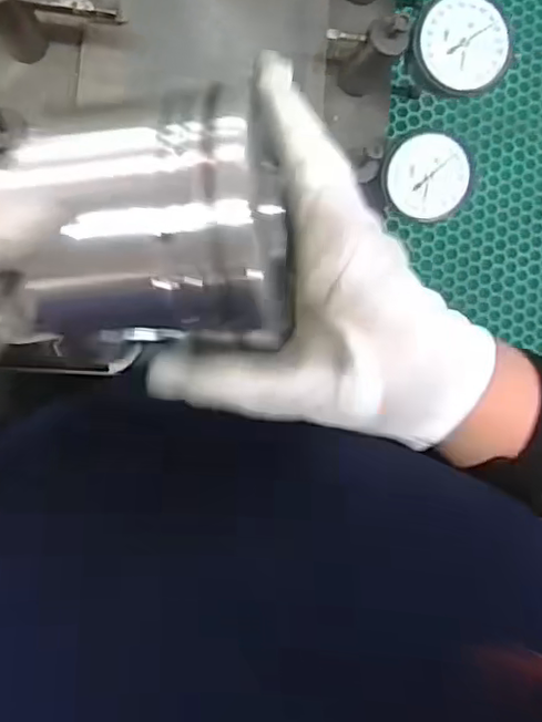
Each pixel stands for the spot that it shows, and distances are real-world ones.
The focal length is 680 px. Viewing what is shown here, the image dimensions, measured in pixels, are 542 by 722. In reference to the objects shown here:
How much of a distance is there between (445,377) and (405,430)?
25 millimetres

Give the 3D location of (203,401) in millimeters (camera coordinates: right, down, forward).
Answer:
(-24, 11, 240)

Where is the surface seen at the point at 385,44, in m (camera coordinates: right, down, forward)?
(0.060, -0.168, 0.337)

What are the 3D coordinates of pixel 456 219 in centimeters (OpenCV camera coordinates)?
(11.1, -8.8, 40.2)

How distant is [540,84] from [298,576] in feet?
1.733

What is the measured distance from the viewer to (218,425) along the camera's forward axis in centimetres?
26.7

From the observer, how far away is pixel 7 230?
0.654ft

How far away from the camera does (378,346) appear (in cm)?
25.4

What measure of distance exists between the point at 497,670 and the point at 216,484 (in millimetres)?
107

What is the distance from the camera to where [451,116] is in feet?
1.850

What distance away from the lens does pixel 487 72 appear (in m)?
0.347

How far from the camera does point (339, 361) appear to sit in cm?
25.0

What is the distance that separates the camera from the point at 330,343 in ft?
0.821

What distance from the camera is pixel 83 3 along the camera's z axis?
0.313 m

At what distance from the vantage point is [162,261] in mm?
217
